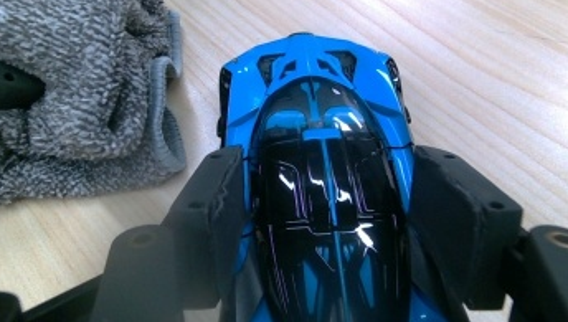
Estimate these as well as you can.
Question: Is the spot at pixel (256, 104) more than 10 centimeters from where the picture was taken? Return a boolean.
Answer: True

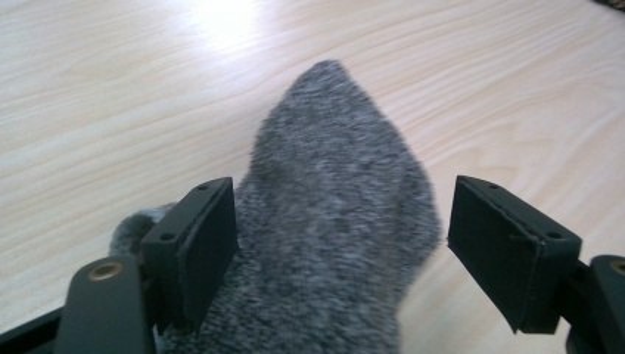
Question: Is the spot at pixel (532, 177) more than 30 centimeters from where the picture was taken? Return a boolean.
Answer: False

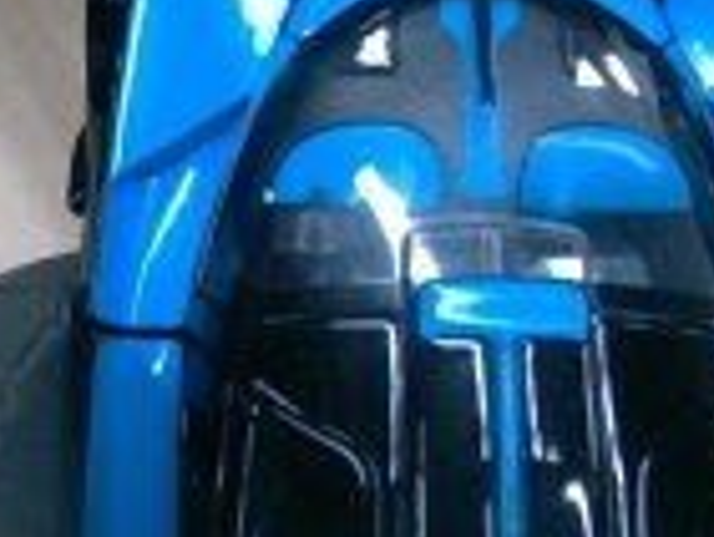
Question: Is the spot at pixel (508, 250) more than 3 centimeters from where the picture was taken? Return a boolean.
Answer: True

